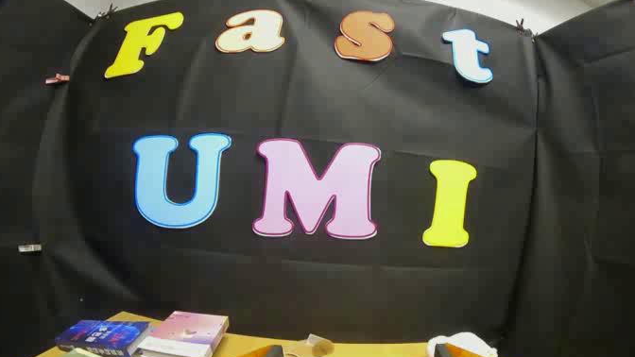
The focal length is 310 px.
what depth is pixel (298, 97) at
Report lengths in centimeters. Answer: The estimated depth of pixel (298, 97) from the camera is 91.9 centimetres.
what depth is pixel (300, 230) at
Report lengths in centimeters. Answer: The estimated depth of pixel (300, 230) from the camera is 87.0 centimetres.
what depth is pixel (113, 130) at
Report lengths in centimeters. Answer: The estimated depth of pixel (113, 130) from the camera is 90.0 centimetres.
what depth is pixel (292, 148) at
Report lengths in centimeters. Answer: The estimated depth of pixel (292, 148) from the camera is 89.7 centimetres.
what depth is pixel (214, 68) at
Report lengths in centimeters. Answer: The estimated depth of pixel (214, 68) from the camera is 92.6 centimetres.
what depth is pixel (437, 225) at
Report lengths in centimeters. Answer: The estimated depth of pixel (437, 225) from the camera is 89.3 centimetres.
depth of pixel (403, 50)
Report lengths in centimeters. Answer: Along the camera's viewing axis, pixel (403, 50) is 96.3 centimetres out.
